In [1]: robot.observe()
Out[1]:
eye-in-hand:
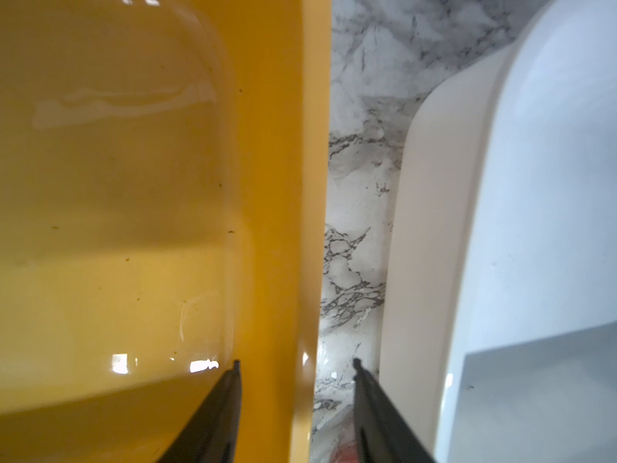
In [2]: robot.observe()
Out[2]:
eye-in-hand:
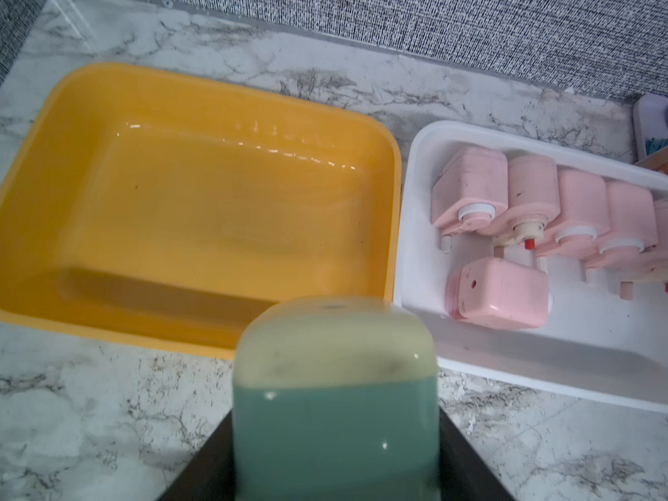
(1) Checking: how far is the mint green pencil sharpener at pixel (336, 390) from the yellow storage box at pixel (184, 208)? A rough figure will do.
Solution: 32 centimetres
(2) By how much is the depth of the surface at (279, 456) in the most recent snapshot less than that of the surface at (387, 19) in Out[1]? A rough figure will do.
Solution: 7 centimetres
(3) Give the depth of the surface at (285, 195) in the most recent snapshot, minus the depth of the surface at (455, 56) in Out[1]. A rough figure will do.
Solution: 18 centimetres
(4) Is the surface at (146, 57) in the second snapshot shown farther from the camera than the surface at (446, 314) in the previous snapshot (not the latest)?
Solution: Yes
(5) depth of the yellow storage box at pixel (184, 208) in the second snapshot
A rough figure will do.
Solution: 32 centimetres
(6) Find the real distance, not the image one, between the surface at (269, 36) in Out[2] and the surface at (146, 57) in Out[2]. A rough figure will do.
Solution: 17 centimetres
